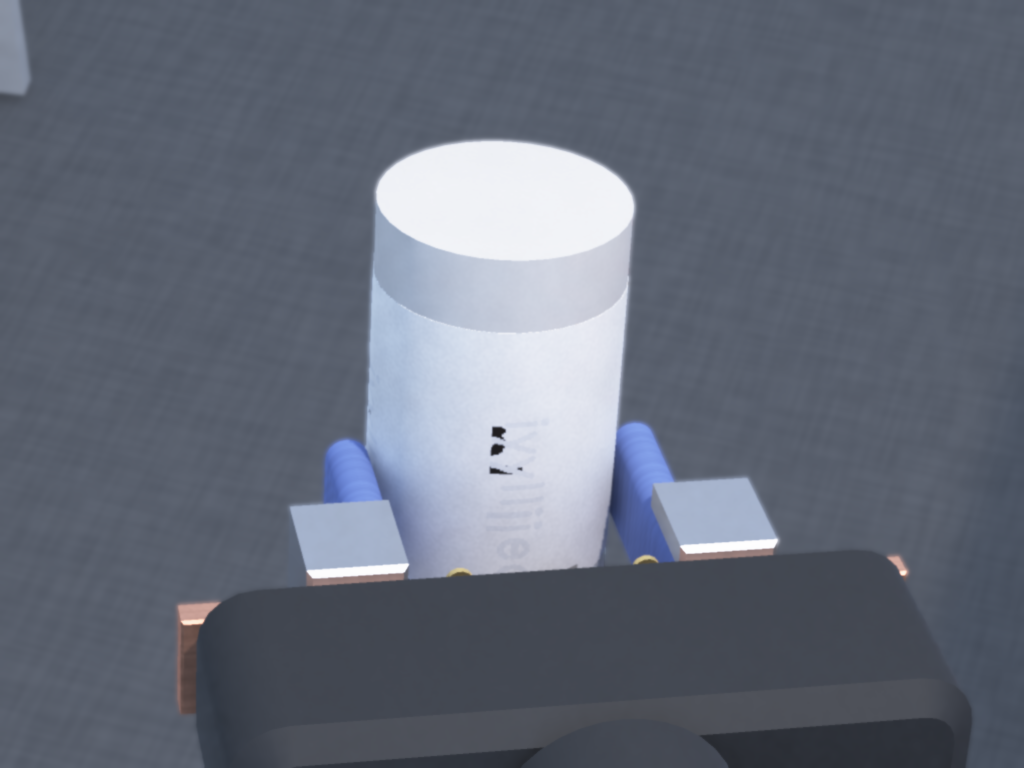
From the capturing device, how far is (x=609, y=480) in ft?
2.145

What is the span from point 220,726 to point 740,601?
0.094 metres

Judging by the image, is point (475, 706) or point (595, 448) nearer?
point (475, 706)

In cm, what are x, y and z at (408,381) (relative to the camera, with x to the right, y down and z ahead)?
(-1.9, 0.0, 63.0)

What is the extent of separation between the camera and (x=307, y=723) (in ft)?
1.826

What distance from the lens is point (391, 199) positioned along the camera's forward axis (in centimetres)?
62.7

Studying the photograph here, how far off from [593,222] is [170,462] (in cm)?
122.0

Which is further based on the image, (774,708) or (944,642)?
(944,642)

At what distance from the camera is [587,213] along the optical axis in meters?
0.627

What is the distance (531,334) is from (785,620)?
0.236 feet

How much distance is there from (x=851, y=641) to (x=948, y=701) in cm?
2.0

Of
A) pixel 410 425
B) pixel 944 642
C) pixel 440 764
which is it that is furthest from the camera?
pixel 944 642

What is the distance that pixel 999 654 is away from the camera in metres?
1.730

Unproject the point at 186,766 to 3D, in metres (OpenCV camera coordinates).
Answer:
(-0.161, 0.189, 1.686)

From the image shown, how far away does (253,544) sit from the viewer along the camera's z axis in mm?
1785

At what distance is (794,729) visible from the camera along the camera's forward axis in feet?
1.874

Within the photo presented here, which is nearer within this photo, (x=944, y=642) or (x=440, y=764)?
(x=440, y=764)

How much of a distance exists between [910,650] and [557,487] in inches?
3.33

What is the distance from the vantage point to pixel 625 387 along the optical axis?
1861 millimetres

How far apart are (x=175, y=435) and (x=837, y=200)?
0.411 m

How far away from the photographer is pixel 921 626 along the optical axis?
0.594 m

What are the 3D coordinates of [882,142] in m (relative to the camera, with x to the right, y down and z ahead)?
(0.217, -0.141, 1.996)

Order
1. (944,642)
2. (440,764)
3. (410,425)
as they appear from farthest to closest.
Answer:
(944,642), (410,425), (440,764)
